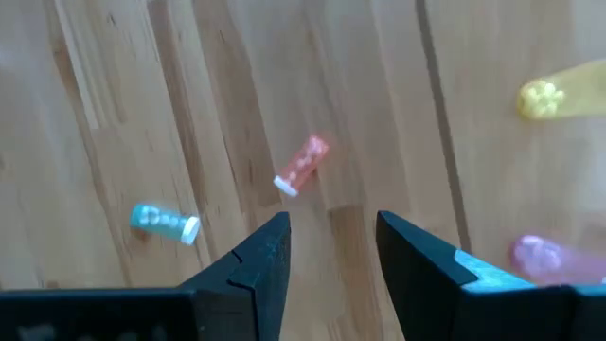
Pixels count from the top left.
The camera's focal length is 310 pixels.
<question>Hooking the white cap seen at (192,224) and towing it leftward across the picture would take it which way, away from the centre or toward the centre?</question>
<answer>away from the centre</answer>
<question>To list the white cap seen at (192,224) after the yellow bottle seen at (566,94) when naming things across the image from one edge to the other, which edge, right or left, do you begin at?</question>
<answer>right</answer>
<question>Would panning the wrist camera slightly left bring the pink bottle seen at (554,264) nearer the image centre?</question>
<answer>no</answer>
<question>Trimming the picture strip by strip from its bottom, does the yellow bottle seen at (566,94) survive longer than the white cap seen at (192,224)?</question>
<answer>yes</answer>
